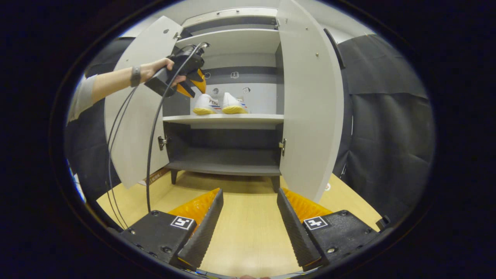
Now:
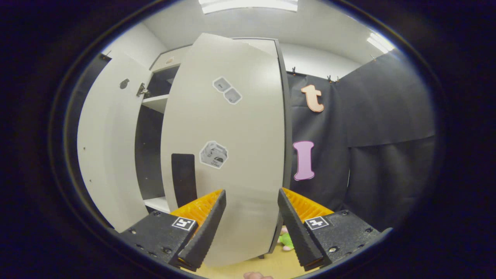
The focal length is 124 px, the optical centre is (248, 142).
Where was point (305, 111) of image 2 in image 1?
hidden
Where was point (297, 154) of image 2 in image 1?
hidden
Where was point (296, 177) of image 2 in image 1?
hidden
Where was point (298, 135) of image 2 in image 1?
hidden
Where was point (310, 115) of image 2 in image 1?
hidden
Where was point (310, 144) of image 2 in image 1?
hidden
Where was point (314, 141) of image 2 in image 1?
hidden
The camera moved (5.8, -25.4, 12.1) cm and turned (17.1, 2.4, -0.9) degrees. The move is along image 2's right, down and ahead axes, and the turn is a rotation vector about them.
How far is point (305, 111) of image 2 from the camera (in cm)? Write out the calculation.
Match in image 1: hidden, so can't triangulate
Depth by eye: about 82.4 cm
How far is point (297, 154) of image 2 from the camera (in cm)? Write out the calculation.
Match in image 1: hidden, so can't triangulate
Depth by eye: about 77.5 cm
